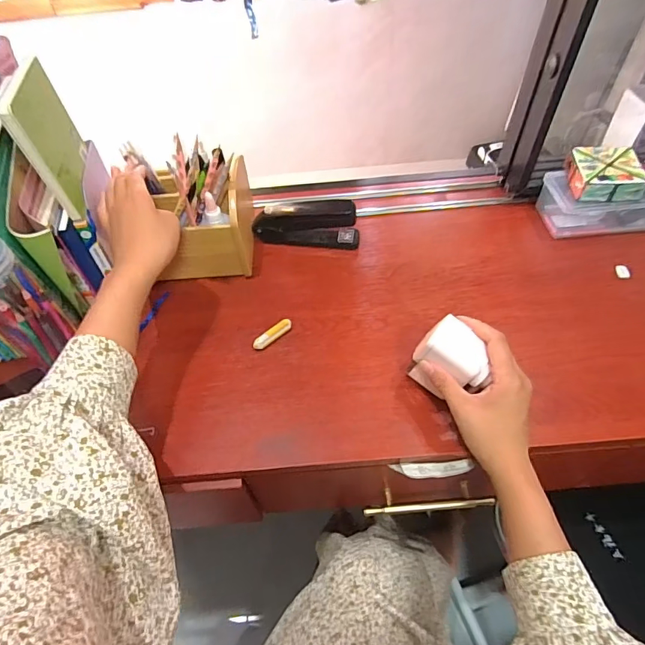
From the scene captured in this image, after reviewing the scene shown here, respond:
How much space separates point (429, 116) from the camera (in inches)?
77.00

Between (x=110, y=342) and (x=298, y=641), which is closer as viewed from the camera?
(x=110, y=342)

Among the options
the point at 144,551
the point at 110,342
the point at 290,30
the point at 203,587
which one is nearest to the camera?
the point at 144,551

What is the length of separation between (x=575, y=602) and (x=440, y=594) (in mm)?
304

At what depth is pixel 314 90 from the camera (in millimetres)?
1902

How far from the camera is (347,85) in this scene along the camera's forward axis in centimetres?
190.2

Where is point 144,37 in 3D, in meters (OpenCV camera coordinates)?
(-0.687, -1.089, 1.723)

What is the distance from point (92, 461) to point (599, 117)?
2.298 m

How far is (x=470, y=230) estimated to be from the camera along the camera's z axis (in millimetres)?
668

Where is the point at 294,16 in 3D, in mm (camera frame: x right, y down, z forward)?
(-108, -1147, 1706)

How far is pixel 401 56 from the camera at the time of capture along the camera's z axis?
1.822 m

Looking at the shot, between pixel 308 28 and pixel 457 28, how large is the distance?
0.573 metres

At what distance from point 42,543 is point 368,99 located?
2.037 meters

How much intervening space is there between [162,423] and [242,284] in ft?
0.741

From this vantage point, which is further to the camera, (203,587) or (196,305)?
(203,587)

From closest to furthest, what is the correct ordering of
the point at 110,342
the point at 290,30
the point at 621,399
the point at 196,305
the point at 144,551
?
1. the point at 144,551
2. the point at 110,342
3. the point at 621,399
4. the point at 196,305
5. the point at 290,30

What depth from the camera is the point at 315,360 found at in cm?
53.2

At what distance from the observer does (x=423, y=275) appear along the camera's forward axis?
2.005 ft

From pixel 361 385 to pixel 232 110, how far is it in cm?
174.2

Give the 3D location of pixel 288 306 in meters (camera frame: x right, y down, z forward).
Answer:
(-0.047, -0.019, 0.589)

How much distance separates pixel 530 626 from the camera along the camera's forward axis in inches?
14.09

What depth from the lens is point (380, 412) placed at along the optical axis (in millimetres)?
486

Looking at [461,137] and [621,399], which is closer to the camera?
[621,399]
